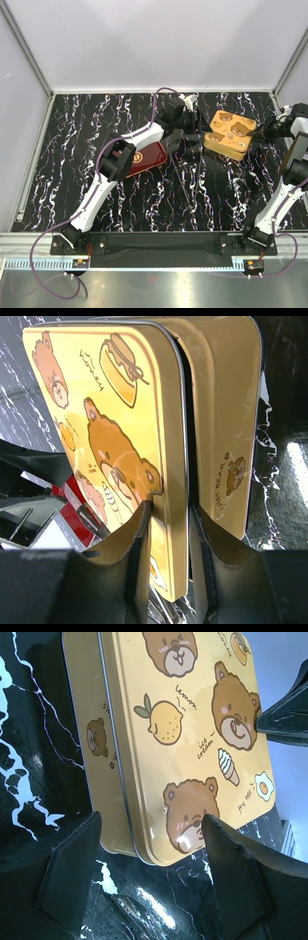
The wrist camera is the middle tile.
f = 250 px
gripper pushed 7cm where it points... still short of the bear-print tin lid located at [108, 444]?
no
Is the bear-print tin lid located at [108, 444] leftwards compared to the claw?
yes
